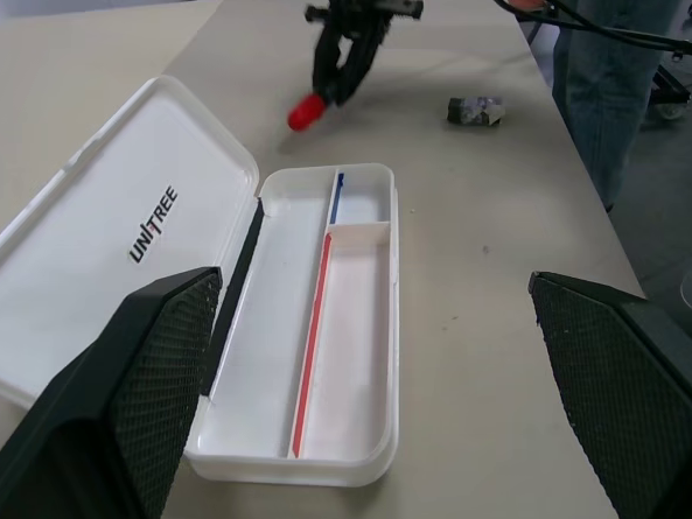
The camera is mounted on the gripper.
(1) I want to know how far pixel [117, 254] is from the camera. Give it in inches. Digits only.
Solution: 7.7
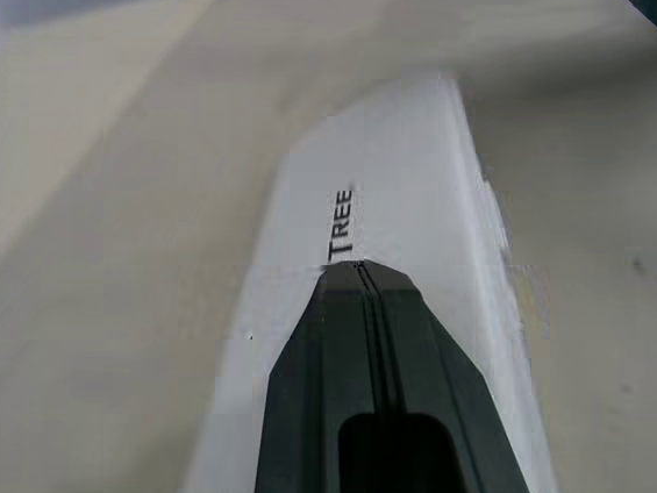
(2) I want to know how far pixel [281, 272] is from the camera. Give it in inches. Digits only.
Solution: 5.3
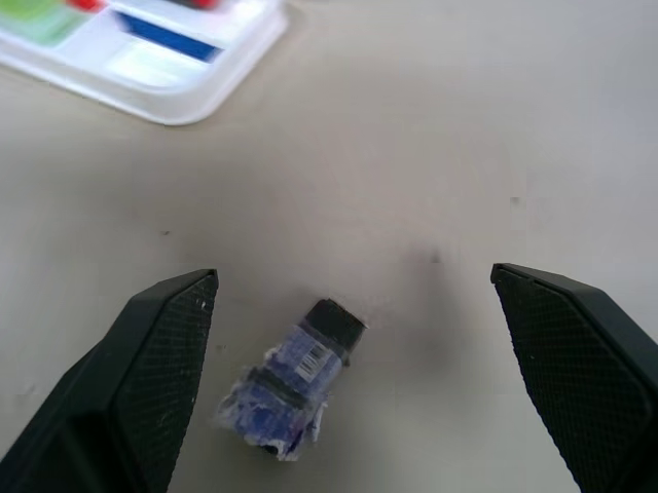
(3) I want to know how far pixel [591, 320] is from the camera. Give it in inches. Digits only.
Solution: 2.7
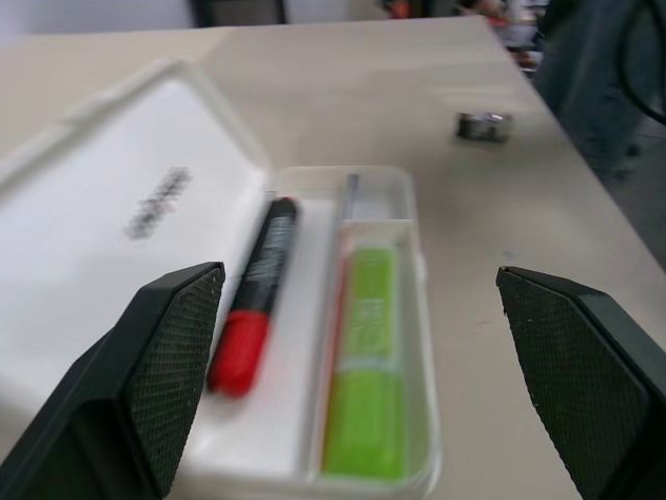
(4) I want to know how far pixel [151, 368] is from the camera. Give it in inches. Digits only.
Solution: 2.5
